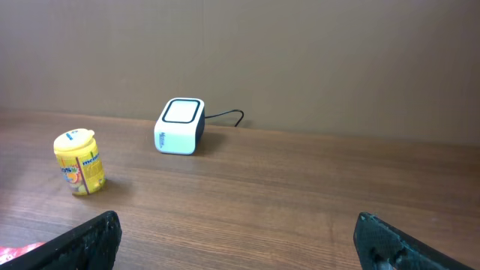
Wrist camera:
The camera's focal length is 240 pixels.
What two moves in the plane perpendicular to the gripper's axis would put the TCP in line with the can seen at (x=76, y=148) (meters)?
0.244 m left and 0.099 m down
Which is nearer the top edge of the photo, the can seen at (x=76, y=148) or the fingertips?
the can seen at (x=76, y=148)
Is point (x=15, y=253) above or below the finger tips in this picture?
below
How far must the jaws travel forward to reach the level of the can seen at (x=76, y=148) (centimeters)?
24.7 cm
